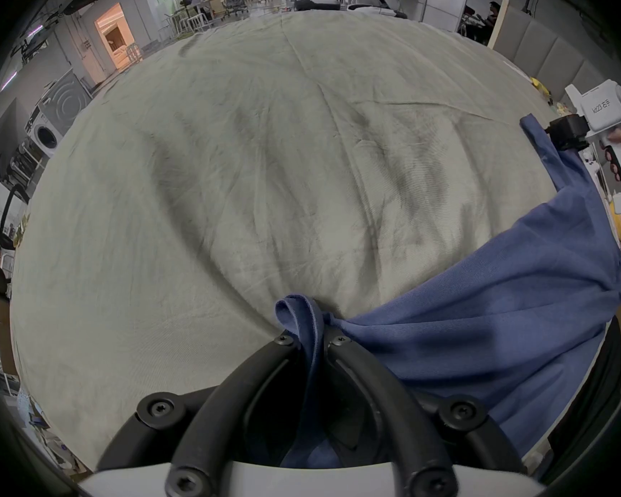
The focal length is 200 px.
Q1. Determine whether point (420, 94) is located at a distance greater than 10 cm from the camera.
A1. Yes.

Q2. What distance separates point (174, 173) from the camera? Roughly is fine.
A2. Around 12 cm.

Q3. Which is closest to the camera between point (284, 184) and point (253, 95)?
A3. Point (284, 184).

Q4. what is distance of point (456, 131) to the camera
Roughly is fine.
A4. Around 13 cm.

